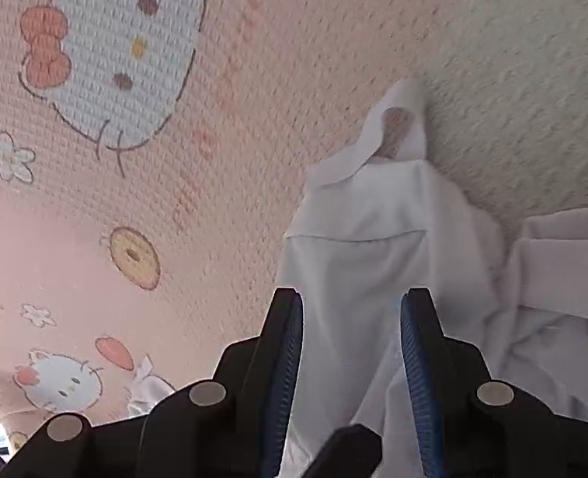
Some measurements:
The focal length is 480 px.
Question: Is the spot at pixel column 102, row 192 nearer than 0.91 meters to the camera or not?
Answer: yep

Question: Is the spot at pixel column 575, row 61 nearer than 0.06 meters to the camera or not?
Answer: nope

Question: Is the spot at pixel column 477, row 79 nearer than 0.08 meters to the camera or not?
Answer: nope

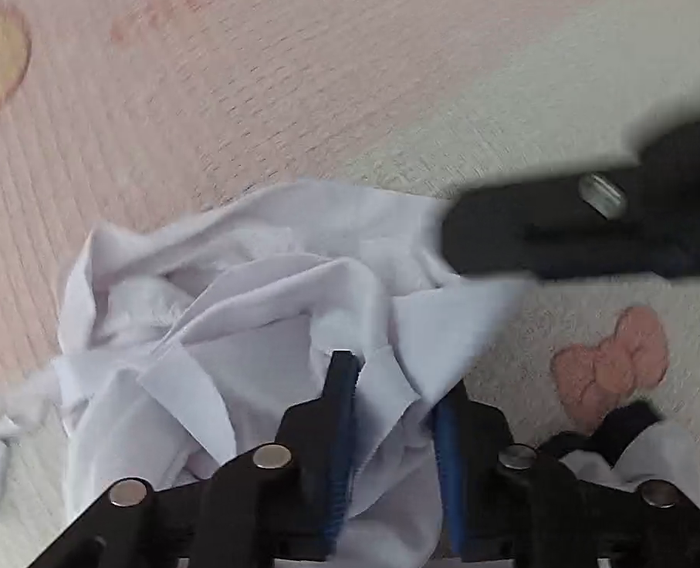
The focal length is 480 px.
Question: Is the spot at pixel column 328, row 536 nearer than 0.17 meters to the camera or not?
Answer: yep

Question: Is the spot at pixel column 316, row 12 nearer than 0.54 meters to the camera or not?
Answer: yep

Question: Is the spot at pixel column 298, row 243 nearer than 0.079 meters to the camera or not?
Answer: nope

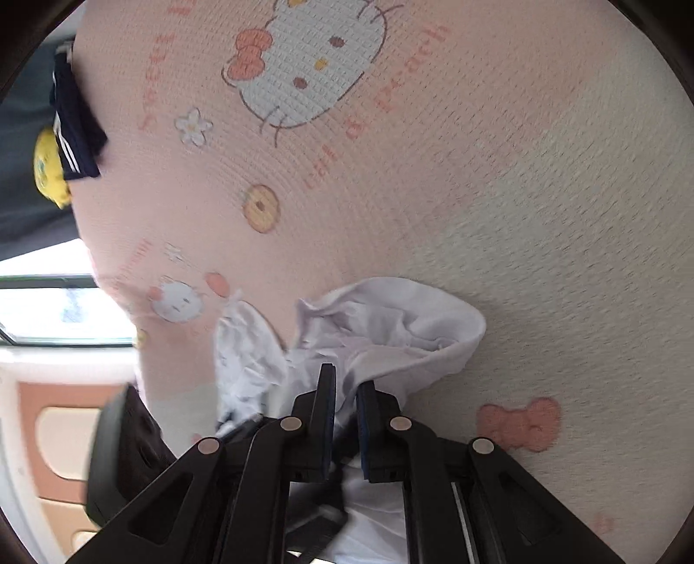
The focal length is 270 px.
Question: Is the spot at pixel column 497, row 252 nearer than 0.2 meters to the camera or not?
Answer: yep

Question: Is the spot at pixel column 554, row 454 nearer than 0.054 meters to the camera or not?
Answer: nope

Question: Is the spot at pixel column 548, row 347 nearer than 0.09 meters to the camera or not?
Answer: nope

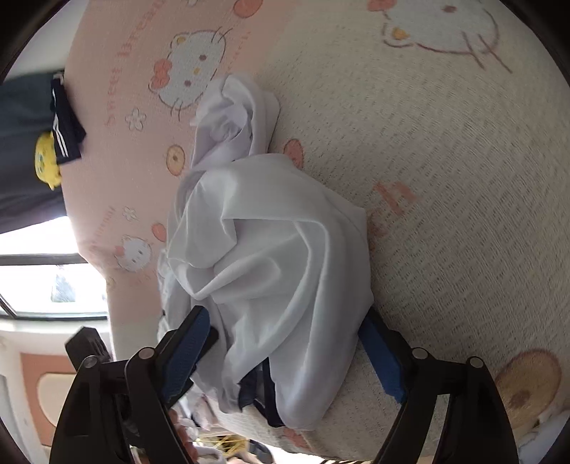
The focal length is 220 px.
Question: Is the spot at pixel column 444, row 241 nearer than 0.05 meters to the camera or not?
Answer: nope

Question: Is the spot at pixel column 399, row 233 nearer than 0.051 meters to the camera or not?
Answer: nope

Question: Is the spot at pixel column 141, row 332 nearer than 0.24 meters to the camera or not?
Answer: nope

